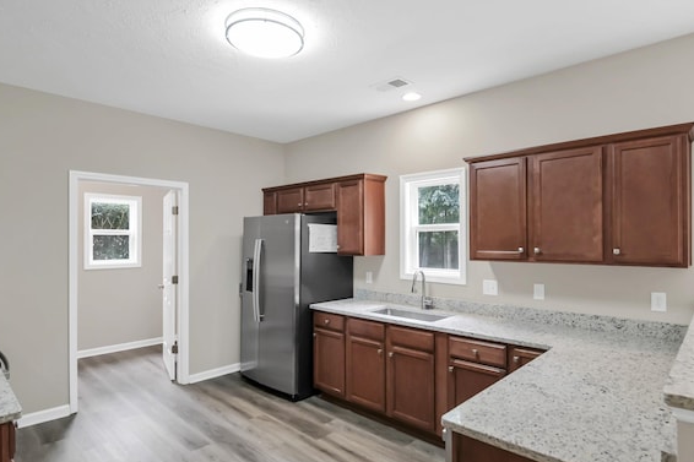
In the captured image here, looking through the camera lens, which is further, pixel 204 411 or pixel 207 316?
pixel 207 316

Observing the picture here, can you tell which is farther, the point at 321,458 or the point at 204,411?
the point at 204,411

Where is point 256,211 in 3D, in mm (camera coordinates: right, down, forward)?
(-1103, -236, 5006)

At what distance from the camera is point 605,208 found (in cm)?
244

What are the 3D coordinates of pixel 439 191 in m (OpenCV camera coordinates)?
(0.87, -0.36, 3.76)

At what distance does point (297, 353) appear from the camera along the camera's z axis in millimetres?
3814

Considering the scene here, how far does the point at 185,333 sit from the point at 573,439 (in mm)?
3973

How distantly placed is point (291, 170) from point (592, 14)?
12.0ft

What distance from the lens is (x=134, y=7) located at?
226 centimetres

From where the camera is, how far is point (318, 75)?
10.3ft

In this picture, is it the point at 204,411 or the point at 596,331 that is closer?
the point at 596,331

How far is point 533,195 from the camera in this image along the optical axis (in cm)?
273

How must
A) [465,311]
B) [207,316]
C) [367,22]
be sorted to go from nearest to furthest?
[367,22] < [465,311] < [207,316]

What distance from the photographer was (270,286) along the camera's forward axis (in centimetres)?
407

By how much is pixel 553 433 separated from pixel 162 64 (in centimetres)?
319

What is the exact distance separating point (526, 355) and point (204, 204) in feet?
11.7

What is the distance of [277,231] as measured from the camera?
13.3ft

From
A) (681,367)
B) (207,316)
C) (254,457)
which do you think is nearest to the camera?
(681,367)

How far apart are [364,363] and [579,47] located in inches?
111

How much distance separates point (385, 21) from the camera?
7.74ft

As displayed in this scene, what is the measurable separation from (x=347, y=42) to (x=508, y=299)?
2.23 m

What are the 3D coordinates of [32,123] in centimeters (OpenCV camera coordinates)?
(-260, -89, 344)

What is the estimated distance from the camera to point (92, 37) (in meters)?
2.58
